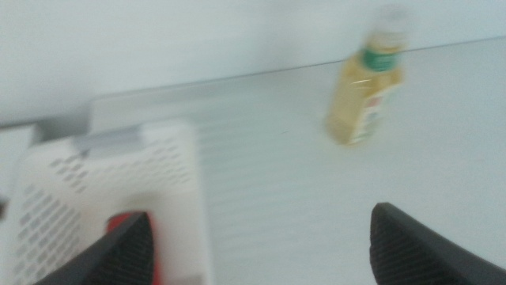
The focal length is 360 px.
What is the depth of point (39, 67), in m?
0.474
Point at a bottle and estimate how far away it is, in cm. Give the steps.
Location: (371, 71)
Opposite edges: (347, 61), (397, 89)
Size in pixels = √((397 - 347)² + (89 - 61)²) = 57 px
True size ≈ 6.5 cm
Distance from the camera = focal length × true size / size in pixels = 360 × 6.5 / 57 = 41.1 cm
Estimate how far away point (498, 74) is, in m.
0.560
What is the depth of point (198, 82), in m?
0.576
